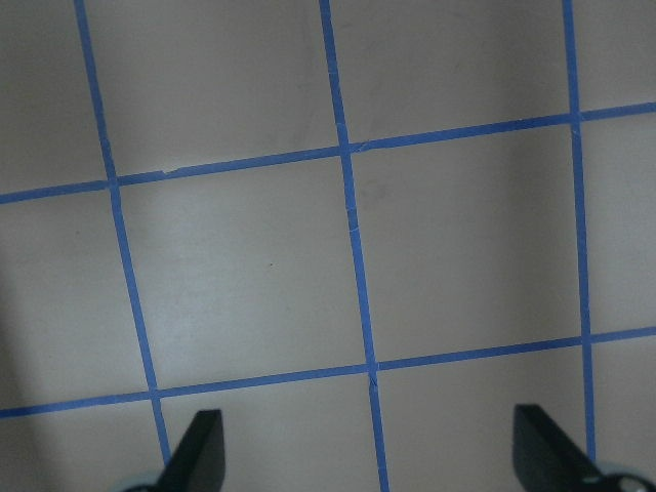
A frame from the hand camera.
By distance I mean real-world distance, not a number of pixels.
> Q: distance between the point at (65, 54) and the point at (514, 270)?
That's roughly 51.5 cm.
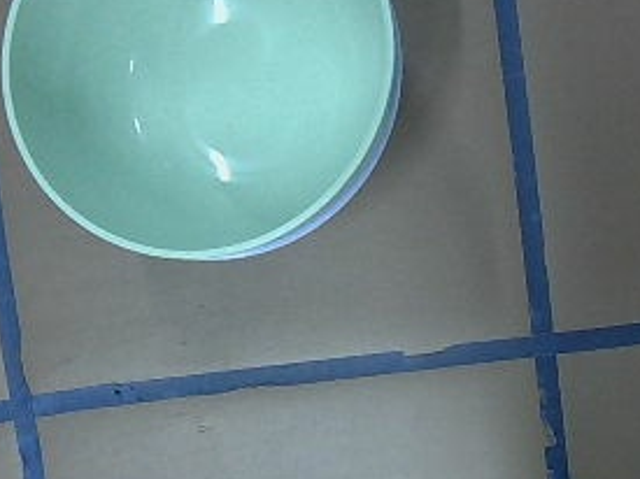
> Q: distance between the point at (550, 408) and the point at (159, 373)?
That's roughly 17.9 cm.
